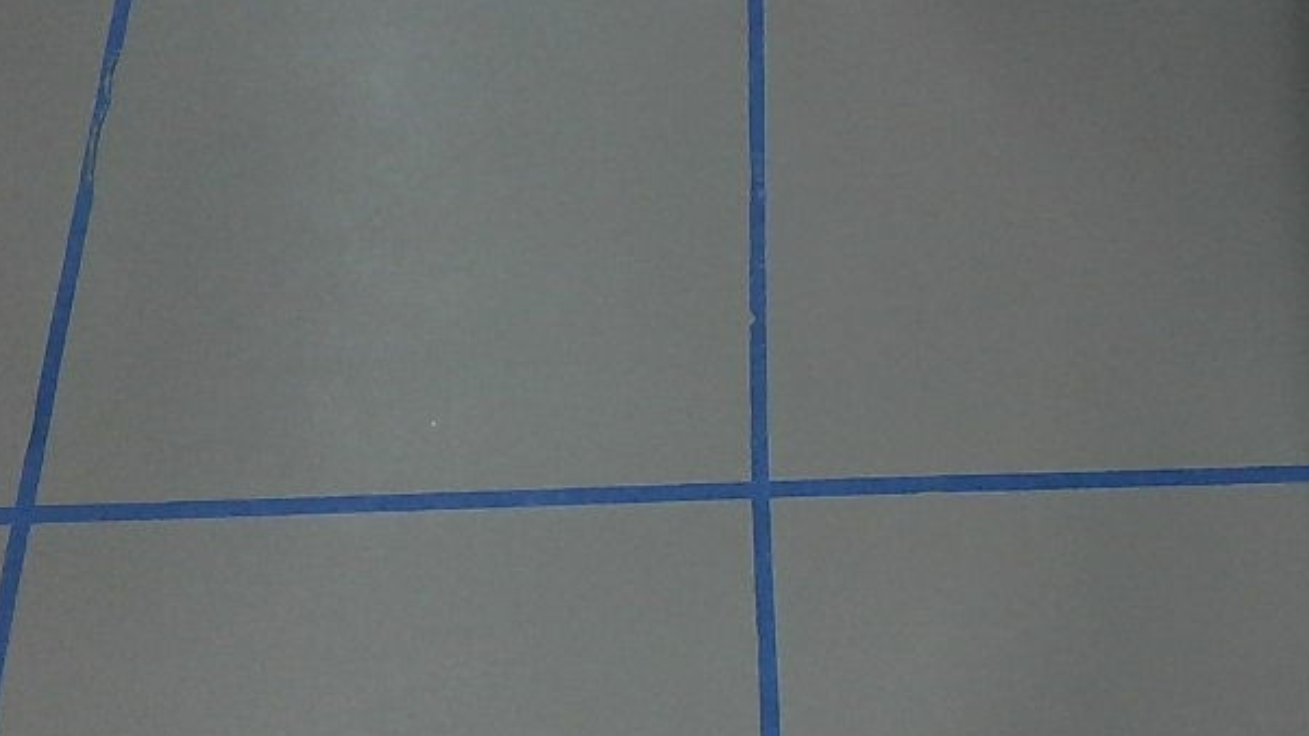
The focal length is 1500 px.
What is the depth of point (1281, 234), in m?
0.918
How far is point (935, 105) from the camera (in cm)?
94.2
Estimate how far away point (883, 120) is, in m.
0.933
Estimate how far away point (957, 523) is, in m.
0.829
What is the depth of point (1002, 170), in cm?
92.4
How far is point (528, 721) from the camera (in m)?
0.779
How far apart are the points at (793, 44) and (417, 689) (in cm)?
44.6
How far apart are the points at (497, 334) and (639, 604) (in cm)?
17.9
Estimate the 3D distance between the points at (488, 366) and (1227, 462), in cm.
42.2
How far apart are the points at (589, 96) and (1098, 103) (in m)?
0.319
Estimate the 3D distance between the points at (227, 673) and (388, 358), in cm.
18.7
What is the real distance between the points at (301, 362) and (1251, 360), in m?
0.545
